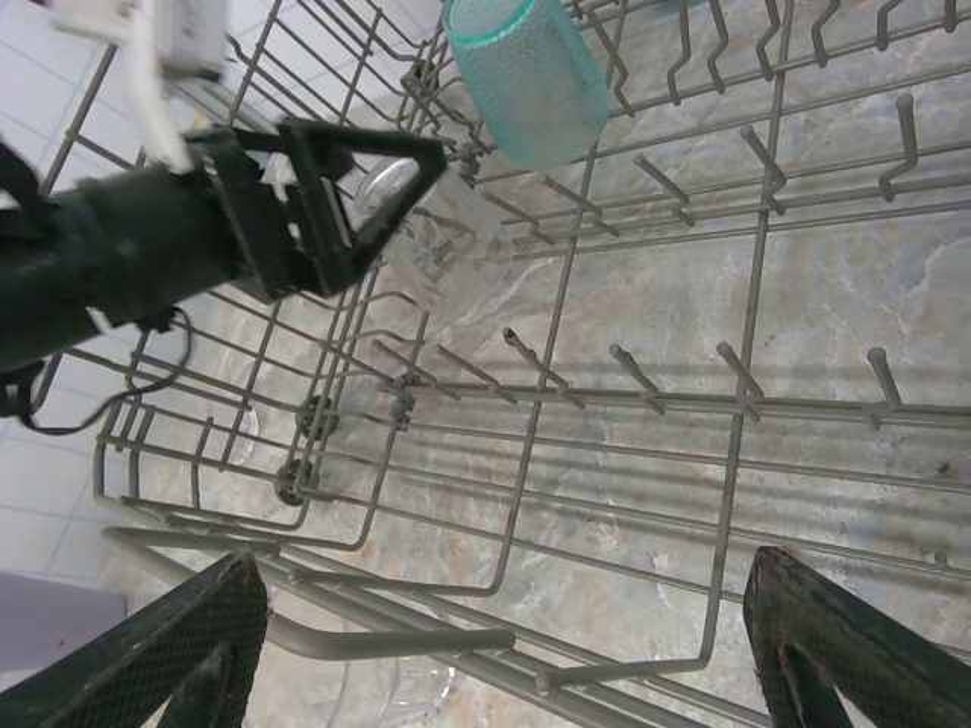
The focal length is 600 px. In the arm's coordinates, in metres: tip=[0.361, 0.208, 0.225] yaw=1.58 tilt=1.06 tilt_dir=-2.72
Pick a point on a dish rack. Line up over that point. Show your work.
Dish rack: at (554, 473)
Going straight down, the gripper lands at: (800, 633)
Gap right in the image ~ -0.114 m
Gap up in the image ~ 0.089 m
Image right, in the arm's axes = (cos(yaw), sin(yaw)) = (cos(1.58), sin(1.58)) = (-0.009, 1.000)
Image up, in the arm's axes = (-sin(yaw), cos(yaw)) = (-1.000, -0.009)
Move = gap right * image right + gap up * image up = -0.114 * (-0.009, 1.000) + 0.089 * (-1.000, -0.009) = (-0.088, -0.115) m
Goal = tip + move = (0.361, 0.208) + (-0.088, -0.115) = (0.273, 0.093) m
Distance to move = sqrt((-0.088)**2 + (-0.115)**2) = 0.145 m
Lined up before moving (within 0.02 m)? 0.145 >= 0.02, so no
